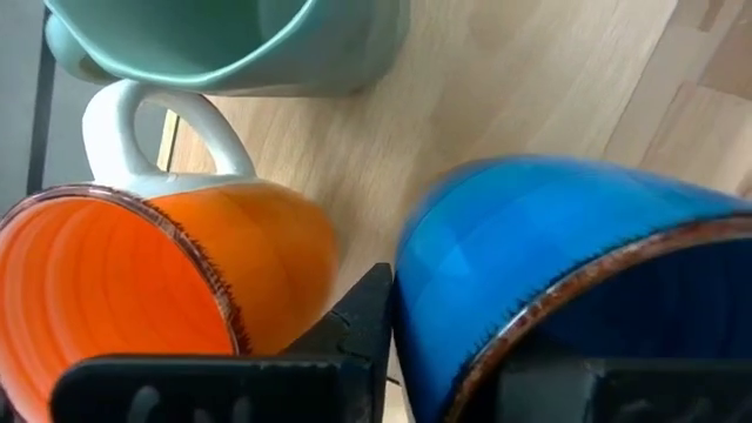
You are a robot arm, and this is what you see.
[request] alignment move for the teal-green mug at pixel [228, 47] (centimetres)? Just the number. Count right and up as positive.
[reply] (-6.6, 6.6)
[request] Give the lateral move that would center the gripper on the blue mug at pixel [583, 252]. Report lengths in centimetres. Just the number. Count right as positive.
[reply] 2.2
[request] how far forward must the claw go to be level with the teal-green mug at pixel [228, 47]
Report lengths in centimetres. Just the number.
[reply] 5.5
[request] Q: Based on the wrist camera image, which vertical direction must the end effector shift to point directly at the blue mug at pixel [583, 252]?
[reply] up
[request] Before grasping the orange mug at pixel [162, 263], does the gripper need to go left? (Y/N)
[reply] Y
[request] What is the projected distance from the fingertips to the orange mug at pixel [162, 263] along the approach direction (centimetres)? Just the number.
[reply] 3.0
